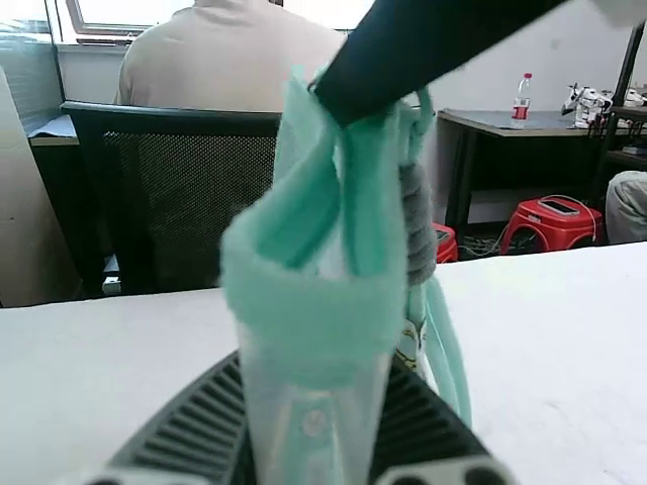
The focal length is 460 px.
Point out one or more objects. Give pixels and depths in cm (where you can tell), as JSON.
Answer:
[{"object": "mint-green translucent pouch", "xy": [312, 302], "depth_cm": 10.7}, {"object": "black chair", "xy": [153, 192]}]

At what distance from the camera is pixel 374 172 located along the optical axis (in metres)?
0.123
